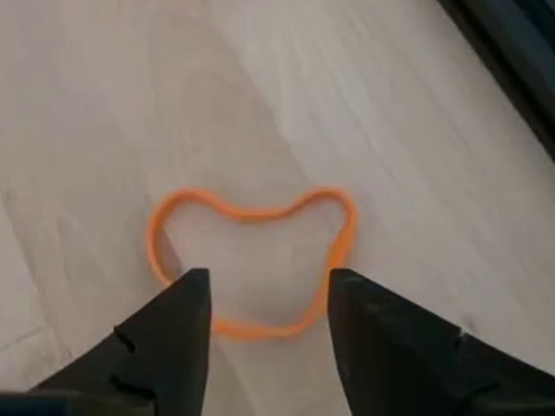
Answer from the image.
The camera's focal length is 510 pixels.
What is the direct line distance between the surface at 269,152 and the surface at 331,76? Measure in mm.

approximately 31 millimetres

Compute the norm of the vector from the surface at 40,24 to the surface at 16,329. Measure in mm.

approximately 108 millimetres

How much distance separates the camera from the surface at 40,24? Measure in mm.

approximately 175 millimetres

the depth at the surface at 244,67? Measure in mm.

approximately 166 millimetres

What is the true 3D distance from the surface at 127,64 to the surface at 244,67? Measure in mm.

approximately 41 millimetres

